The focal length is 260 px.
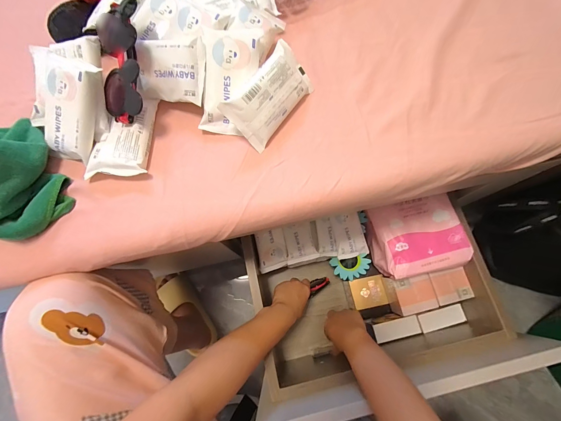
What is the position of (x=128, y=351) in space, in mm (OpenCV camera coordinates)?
(-183, 169, 309)

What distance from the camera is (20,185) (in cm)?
26.8

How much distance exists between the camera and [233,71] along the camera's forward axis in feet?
0.960

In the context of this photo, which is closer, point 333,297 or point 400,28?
point 400,28

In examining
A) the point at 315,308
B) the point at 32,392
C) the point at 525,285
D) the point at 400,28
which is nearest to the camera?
the point at 32,392

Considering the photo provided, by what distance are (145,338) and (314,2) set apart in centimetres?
52.4

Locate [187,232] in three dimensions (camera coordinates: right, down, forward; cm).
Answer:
(-10.7, 2.5, 29.5)

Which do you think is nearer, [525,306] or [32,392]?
[32,392]

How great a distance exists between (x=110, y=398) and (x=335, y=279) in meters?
0.458

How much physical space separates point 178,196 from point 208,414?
25.0 centimetres

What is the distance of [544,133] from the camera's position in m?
0.301

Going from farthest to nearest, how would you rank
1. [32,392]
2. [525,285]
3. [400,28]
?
1. [525,285]
2. [400,28]
3. [32,392]

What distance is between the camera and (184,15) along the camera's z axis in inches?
11.66

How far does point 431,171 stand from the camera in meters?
0.303

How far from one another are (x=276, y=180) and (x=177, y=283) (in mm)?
546

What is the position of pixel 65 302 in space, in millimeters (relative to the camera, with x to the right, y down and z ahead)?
(-233, 100, 279)

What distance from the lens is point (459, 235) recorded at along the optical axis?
48.5 cm

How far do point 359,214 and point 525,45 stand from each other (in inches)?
13.71

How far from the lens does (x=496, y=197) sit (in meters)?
0.646

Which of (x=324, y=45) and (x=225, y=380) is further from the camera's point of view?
(x=324, y=45)

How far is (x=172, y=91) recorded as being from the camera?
1.000 ft

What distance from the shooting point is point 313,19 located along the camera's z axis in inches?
14.57

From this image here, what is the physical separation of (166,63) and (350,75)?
0.746ft
